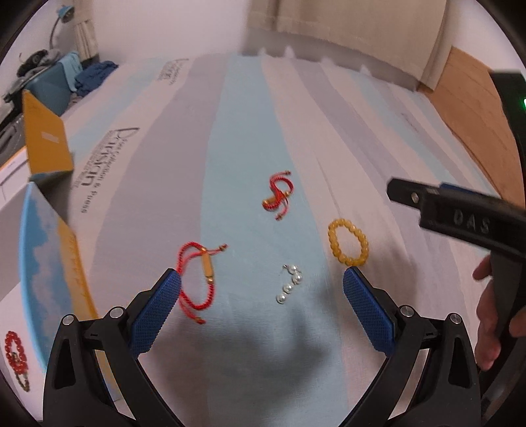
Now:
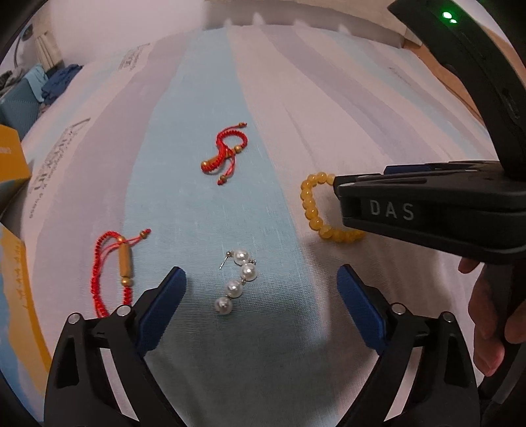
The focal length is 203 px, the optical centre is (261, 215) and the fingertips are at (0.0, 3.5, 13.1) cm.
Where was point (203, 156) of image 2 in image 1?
[260, 194]
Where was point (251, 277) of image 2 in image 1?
[299, 281]
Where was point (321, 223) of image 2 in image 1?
[340, 252]
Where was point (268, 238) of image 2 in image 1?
[309, 259]
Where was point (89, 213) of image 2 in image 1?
[163, 222]
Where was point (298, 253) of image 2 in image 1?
[326, 269]
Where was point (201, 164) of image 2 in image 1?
[263, 201]
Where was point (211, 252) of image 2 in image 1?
[272, 264]
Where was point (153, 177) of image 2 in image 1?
[222, 204]
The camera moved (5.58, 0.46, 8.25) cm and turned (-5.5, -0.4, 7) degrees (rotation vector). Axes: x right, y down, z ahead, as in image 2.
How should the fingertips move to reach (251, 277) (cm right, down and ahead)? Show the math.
In image 1: (299, 281)
Lens distortion: small
Corrected for the turn = (299, 281) rotated by (5.5, 0.4, -7) degrees = (306, 255)
Parallax in x = 306 - 251 = 55 px
Pixels from centre = 306 - 261 = 45 px
Depth = (focal length * move right - pixels from centre * move ahead) / parallax = (203 * 5.58 - 45 * 8.25) / 55 = (1132.74 - 371.25) / 55 = 761.49 / 55 = 13.8 cm
Right of the camera = (x - centre x) * depth / focal length = (251 - 261) * 13.8 / 203 = -0.7 cm
Down from the camera = (y - centre y) * depth / focal length = (277 - 215) * 13.8 / 203 = 4.2 cm
Offset = (right, down, depth) - fingertips = (-0.7, 4.2, 13.8) - (0.0, 3.5, 13.1) = (-0.7, 0.7, 0.7) cm
Would the fingertips close on that exact spot? maybe
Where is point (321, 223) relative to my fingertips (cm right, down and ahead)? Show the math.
In image 1: (340, 252)
Lens distortion: too large to triangulate
Estimated depth ~ 15.2 cm
Right of the camera ~ 4.7 cm
Down from the camera ~ 0.6 cm
Offset = (right, down, depth) - fingertips = (4.7, 0.6, 15.2) - (0.0, 3.5, 13.1) = (4.7, -2.9, 2.1) cm
Would the fingertips close on that exact spot? no
